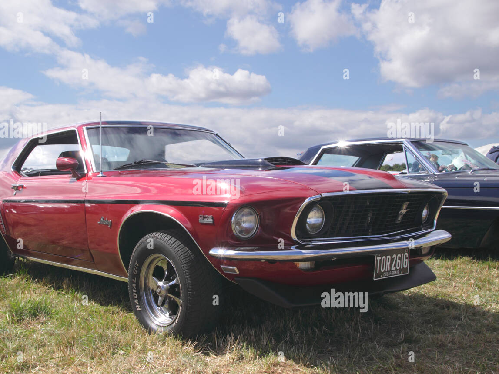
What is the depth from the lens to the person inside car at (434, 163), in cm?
540.6
